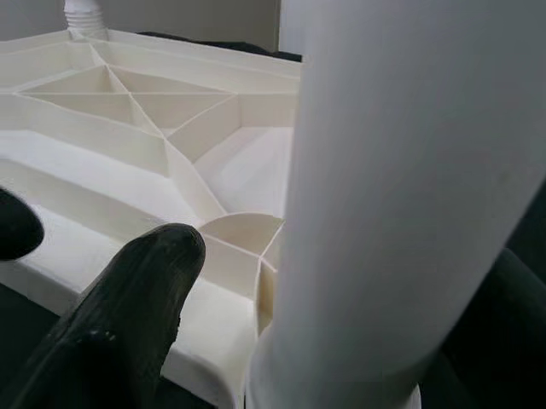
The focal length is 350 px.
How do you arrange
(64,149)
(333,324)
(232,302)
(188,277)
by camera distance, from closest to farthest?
(333,324) < (188,277) < (232,302) < (64,149)

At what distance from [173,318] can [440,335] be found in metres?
0.05

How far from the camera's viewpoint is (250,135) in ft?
0.90

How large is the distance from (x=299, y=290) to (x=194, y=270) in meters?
0.04

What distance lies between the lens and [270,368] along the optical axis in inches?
2.98

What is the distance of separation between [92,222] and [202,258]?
10.1 cm

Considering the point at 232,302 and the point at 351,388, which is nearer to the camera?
the point at 351,388

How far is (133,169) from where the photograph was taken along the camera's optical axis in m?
0.22

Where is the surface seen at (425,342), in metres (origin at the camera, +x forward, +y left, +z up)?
(0.060, -0.027, -0.025)

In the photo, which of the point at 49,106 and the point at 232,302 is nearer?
the point at 232,302

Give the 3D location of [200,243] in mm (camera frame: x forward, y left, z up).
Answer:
(94, 19, -12)

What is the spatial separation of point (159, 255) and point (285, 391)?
0.128 ft

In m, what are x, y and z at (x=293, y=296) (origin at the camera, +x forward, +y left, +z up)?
(0.061, -0.004, -0.017)

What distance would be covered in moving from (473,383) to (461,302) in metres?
0.02

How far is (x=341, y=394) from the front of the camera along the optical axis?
0.07 metres

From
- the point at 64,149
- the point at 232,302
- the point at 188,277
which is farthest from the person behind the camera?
the point at 64,149

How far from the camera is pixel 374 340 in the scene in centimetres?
5.6

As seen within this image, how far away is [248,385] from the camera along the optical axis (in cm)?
8.5

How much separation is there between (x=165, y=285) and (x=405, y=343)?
1.81 inches

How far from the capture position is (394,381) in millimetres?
65

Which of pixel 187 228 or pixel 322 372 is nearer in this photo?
pixel 322 372

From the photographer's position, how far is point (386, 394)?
0.07 meters

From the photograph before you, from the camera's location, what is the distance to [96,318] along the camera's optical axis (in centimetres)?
5.7
